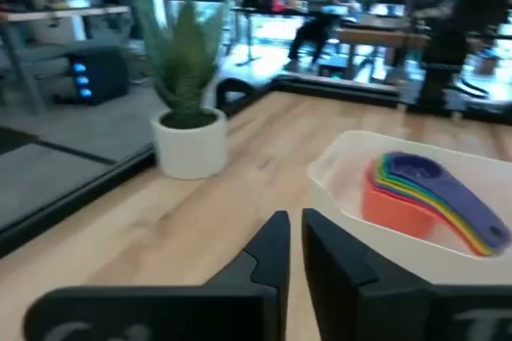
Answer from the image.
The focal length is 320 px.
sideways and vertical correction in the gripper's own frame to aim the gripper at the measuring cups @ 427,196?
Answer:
right by 13.4 cm / down by 6.4 cm
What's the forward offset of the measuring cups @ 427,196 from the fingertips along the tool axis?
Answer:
15.9 cm
